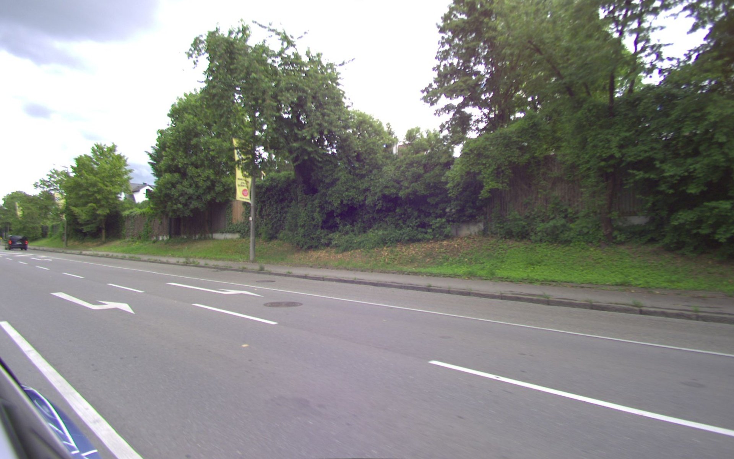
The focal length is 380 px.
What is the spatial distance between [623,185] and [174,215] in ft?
98.1

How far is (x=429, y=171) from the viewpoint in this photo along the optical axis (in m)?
17.8

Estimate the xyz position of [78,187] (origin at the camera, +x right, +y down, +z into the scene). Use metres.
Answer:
(-32.58, -4.60, 44.04)

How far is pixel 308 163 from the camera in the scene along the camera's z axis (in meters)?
21.0

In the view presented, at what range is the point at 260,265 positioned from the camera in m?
19.1

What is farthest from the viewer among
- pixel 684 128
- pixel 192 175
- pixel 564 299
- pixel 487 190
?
pixel 192 175

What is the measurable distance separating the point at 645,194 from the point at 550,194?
2.94m

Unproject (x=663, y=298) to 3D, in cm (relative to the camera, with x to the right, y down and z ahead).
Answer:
(690, 156, 870)

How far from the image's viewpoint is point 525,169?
15.2 metres

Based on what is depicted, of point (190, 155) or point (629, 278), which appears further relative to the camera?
point (190, 155)

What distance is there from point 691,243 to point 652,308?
4.95m

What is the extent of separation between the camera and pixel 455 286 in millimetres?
10927

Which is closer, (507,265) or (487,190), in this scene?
(507,265)

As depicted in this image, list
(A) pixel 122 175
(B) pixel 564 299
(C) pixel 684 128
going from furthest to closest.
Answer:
1. (A) pixel 122 175
2. (C) pixel 684 128
3. (B) pixel 564 299

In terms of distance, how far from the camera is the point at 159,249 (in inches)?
1248

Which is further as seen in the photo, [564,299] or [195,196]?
[195,196]

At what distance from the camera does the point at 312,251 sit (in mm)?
21016

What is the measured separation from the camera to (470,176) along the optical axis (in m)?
16.8

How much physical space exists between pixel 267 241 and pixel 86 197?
3198 cm

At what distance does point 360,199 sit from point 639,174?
1213 centimetres

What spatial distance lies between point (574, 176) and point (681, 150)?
3.71 meters

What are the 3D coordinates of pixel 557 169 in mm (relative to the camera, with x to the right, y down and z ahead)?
(7553, -2205, 14716)

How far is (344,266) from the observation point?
673 inches
